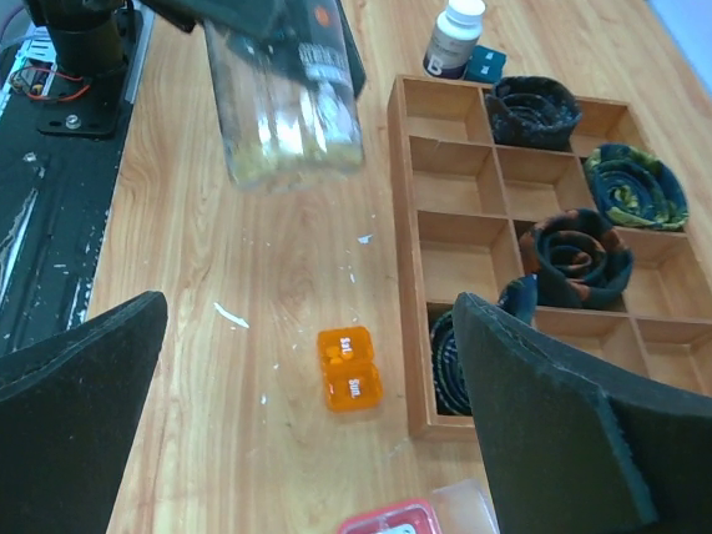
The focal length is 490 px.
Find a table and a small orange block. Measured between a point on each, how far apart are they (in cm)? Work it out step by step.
Table: pixel (271, 444), depth ≈ 33.7 cm
Small orange block: pixel (351, 367), depth ≈ 35.1 cm
Difference across the image ≈ 7.6 cm
Depth difference = 35.1 − 33.7 = 1.4 cm
Straight-line distance = √(difference across the image² + depth difference²) = √(7.6² + 1.4²) = 7.7 cm
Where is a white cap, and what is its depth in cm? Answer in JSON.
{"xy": [466, 5], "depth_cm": 50.7}
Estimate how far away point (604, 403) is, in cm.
7.0
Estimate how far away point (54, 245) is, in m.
0.397
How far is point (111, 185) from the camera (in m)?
0.437
